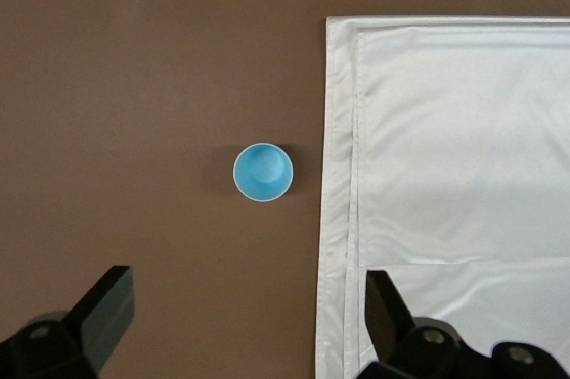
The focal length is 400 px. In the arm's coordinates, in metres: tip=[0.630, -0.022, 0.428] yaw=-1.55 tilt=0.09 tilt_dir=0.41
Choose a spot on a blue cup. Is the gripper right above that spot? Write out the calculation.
Blue cup: at (262, 169)
Where the gripper would land: (279, 177)
Error right in the picture ≈ -0.025 m
Error up in the picture ≈ 0.014 m
Picture right, in the arm's axes = (cos(yaw), sin(yaw)) = (cos(-1.55), sin(-1.55)) = (0.021, -1.000)
Picture up, in the arm's axes = (-sin(yaw), cos(yaw)) = (1.000, 0.021)
Move = error right * picture right + error up * picture up = -0.025 * (0.021, -1.000) + 0.014 * (1.000, 0.021) = (0.013, 0.025) m
Goal = tip + move = (0.630, -0.022) + (0.013, 0.025) = (0.643, 0.003) m
Distance to move = sqrt(0.013^2 + 0.025^2) = 0.028 m
Lined up (within 0.02 m)? 0.028 >= 0.02, so no
